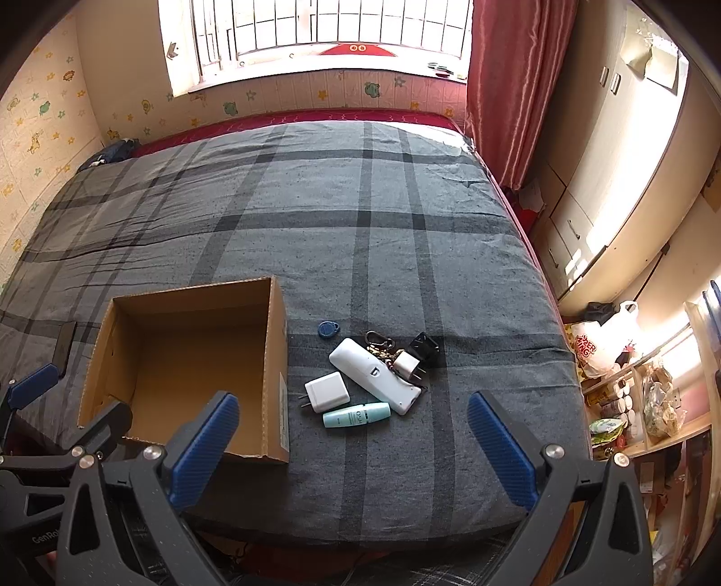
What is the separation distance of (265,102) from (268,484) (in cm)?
147.8

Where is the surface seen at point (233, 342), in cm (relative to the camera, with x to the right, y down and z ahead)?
(-19.4, 4.7, 40.9)

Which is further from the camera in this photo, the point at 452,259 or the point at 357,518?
the point at 452,259

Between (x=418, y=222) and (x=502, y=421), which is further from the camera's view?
(x=418, y=222)

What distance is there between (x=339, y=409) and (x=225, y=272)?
33.4 centimetres

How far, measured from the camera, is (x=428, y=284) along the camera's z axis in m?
0.473

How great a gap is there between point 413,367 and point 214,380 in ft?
0.975

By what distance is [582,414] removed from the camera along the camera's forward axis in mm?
322

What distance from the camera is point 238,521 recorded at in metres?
0.269

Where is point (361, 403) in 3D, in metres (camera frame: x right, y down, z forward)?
(0.008, 0.124, 0.367)

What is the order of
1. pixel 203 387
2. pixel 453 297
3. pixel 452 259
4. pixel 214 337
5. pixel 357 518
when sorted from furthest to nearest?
pixel 452 259, pixel 453 297, pixel 214 337, pixel 203 387, pixel 357 518

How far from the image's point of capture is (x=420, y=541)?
10.33 inches

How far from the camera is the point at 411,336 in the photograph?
42.0cm

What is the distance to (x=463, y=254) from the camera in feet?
1.680

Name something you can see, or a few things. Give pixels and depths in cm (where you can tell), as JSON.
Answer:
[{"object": "white bag", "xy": [600, 343]}, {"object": "black adapter", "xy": [424, 346], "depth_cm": 38.4}, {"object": "long white remote", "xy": [374, 374], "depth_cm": 37.5}, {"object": "white charger", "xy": [328, 391], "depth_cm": 35.6}, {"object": "teal tube", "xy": [356, 415], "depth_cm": 33.9}, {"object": "blue tag", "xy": [326, 329], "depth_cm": 42.3}]

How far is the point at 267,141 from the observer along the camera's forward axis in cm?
76.0

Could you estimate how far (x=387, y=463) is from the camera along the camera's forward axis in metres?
0.318

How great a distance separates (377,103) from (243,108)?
26.18 inches
